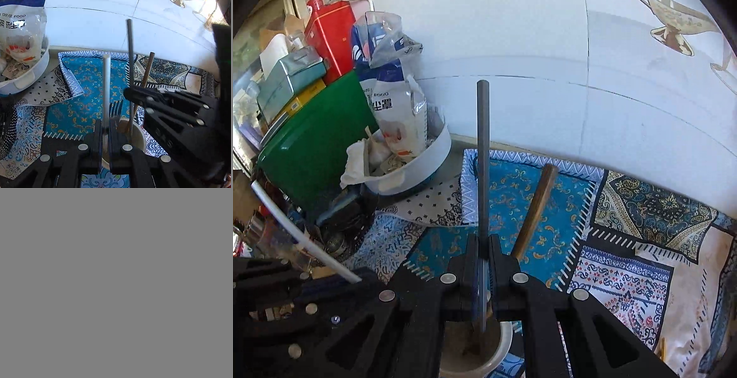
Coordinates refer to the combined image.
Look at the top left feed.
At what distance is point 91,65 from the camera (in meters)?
0.369

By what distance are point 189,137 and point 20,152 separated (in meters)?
0.310

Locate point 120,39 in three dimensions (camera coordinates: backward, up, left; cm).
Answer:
(-32.7, 15.4, -1.6)

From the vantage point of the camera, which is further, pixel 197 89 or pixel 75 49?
pixel 197 89

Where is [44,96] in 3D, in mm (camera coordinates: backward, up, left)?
(-265, -7, 172)

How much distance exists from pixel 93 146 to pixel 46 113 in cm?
23.3

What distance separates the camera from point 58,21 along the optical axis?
0.257 m

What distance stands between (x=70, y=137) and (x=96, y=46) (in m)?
0.258

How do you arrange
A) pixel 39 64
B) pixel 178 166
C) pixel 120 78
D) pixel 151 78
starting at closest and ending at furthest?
pixel 178 166, pixel 39 64, pixel 120 78, pixel 151 78

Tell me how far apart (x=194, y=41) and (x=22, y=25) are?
1.516 ft

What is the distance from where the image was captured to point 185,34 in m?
0.300

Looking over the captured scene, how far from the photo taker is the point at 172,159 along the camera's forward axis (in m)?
0.066

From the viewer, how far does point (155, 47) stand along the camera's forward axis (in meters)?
0.351

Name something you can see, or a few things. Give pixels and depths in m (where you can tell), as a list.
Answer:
- white holder cup (141,139): 0.197 m
- wooden-handled utensil (146,73): 0.172 m
- white chopstick (106,87)
- food-cover bag (20,15): 0.126 m
- grey chopstick (130,53)
- black perforated basket (1,135)

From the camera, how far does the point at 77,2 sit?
0.725 ft

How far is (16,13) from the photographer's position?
0.120 metres

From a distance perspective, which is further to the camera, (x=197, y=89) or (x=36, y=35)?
(x=197, y=89)

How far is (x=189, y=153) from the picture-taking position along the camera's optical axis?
6.5cm
